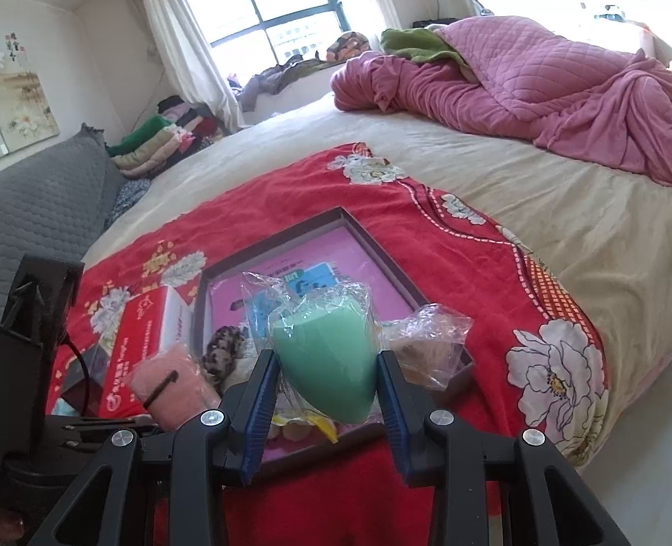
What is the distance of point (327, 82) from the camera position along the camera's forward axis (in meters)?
2.582

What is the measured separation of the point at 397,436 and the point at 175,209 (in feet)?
3.169

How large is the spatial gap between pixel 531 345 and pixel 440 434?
0.624 feet

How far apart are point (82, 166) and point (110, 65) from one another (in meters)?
1.681

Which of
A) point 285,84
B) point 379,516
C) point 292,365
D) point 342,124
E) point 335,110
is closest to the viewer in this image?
point 292,365

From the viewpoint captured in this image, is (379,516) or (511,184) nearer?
(379,516)

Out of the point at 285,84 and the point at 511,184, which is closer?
the point at 511,184

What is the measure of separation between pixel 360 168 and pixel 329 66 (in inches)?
103.28

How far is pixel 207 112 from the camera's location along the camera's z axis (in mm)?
2240

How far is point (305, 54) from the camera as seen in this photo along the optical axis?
2.655 metres

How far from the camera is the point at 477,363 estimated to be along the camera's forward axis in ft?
0.697

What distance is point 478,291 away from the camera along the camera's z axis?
27.2 cm

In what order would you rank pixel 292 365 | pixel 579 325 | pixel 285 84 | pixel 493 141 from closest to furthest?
1. pixel 292 365
2. pixel 579 325
3. pixel 493 141
4. pixel 285 84

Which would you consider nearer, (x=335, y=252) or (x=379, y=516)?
(x=379, y=516)

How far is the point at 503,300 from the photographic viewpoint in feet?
0.847

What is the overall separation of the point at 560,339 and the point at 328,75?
3057mm

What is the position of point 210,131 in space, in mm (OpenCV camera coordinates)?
(-989, -1126, 2142)

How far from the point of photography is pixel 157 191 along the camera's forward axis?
4.082ft

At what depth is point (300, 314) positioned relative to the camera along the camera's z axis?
11.7cm

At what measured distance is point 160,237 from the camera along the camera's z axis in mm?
665

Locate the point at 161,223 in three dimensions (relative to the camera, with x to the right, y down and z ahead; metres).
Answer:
(-0.510, -0.147, 0.803)

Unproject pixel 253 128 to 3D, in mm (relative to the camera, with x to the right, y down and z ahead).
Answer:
(-464, -817, 1580)

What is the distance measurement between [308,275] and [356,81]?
2.933 ft
